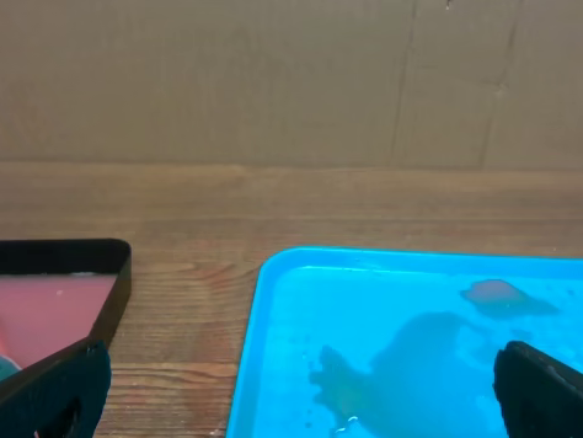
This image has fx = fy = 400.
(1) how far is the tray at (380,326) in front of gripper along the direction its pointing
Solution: Counting only the direction the gripper points, the tray at (380,326) is ahead of the jaw tips by 18.2 cm.
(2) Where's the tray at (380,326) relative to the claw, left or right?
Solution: With respect to the fingers, the tray at (380,326) is located on the right.
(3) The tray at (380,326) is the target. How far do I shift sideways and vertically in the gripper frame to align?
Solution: In gripper coordinates, pointing the fingers straight at the tray at (380,326) calls for a shift of 6.3 cm to the right and 15.0 cm down.
